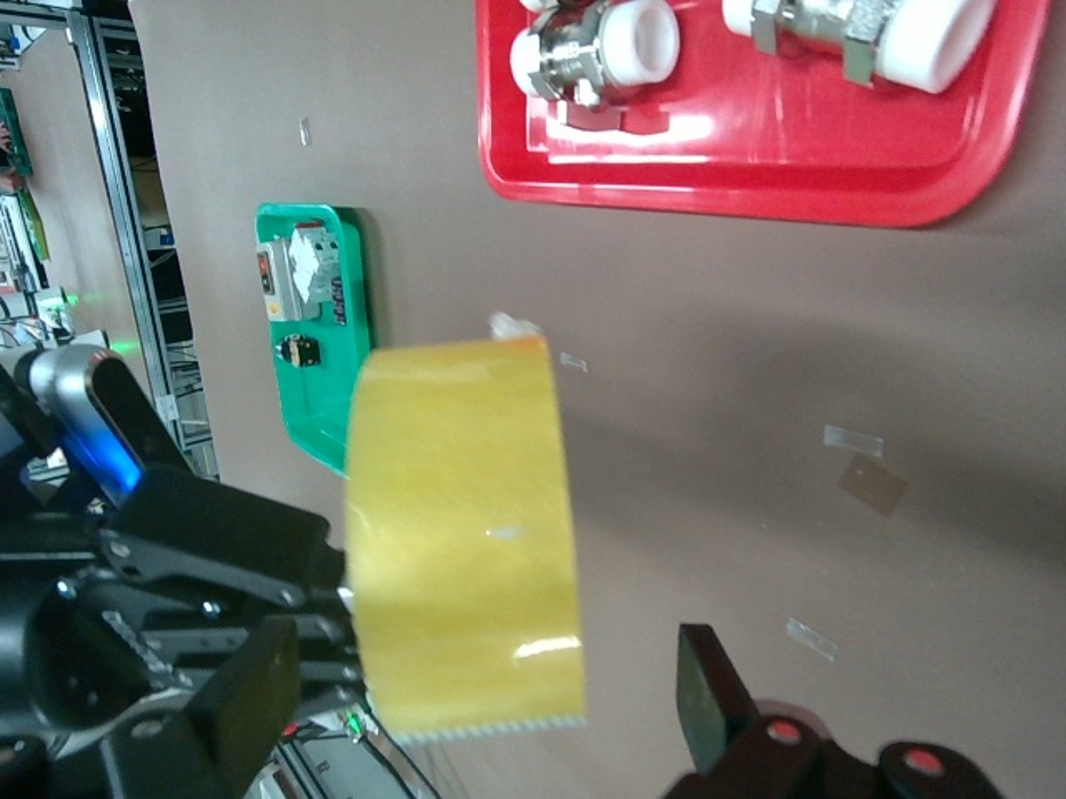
the tape end-to-end length = 108 mm
